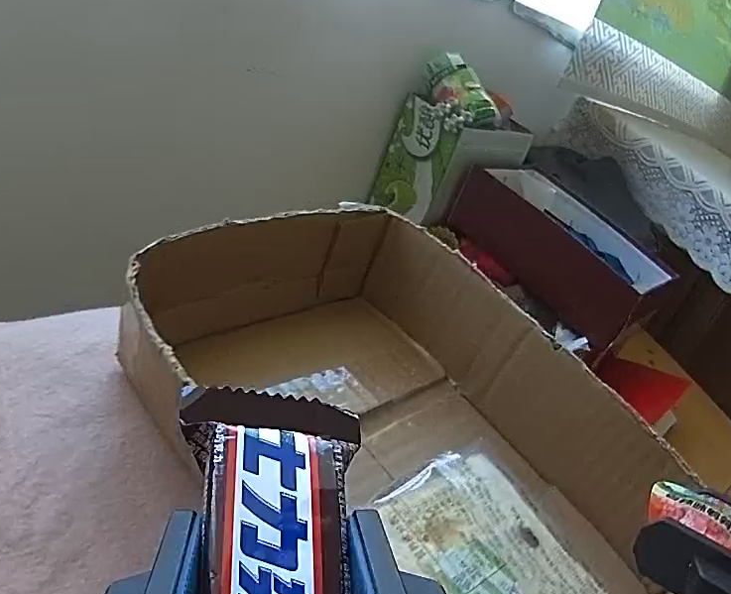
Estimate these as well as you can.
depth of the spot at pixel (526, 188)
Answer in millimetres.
934 millimetres
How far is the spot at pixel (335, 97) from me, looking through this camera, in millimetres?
808 millimetres
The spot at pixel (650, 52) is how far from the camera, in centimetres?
111.8 centimetres
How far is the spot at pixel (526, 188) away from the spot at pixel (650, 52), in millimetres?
532 millimetres
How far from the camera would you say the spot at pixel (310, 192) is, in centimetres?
89.5 centimetres
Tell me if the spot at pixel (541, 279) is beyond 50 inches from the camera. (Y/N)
N
